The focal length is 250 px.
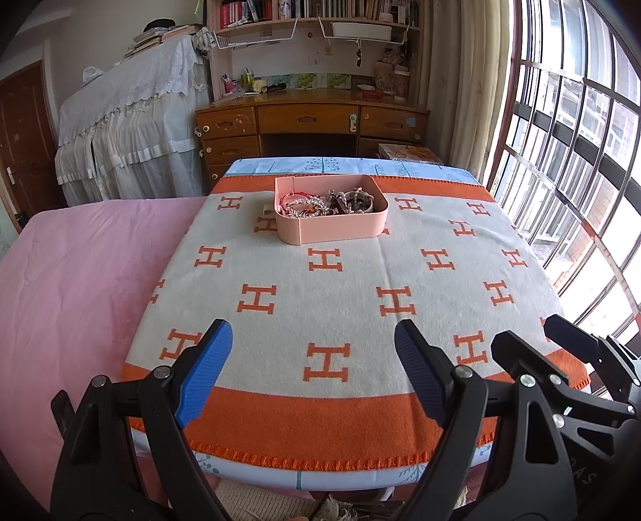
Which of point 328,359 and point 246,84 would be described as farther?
point 246,84

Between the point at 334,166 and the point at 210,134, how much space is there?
0.910 meters

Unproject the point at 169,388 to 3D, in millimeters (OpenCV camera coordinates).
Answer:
(-51, 48, 66)

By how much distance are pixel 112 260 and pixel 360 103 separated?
1145mm

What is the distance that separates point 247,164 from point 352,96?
86.4 cm

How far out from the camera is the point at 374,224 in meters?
0.361

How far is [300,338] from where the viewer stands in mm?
261

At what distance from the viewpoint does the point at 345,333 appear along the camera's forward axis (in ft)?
0.863

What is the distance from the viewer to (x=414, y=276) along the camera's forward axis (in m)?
0.318

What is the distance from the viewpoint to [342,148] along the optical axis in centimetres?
117.1

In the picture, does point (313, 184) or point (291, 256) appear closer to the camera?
point (291, 256)

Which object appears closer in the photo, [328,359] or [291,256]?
[328,359]

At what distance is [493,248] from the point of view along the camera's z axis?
35.4 centimetres

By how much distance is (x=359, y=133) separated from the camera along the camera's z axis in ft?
3.522

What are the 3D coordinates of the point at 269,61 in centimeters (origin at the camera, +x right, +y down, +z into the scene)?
(-29.1, -124.0, 124.1)

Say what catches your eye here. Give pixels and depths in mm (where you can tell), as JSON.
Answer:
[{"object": "barred window", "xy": [580, 168]}, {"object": "pink box", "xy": [341, 230], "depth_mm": 360}, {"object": "pink bed", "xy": [72, 273]}, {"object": "wooden desk", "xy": [313, 124], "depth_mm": 1068}]

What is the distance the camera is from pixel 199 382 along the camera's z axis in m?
0.076

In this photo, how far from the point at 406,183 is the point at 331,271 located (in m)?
0.307
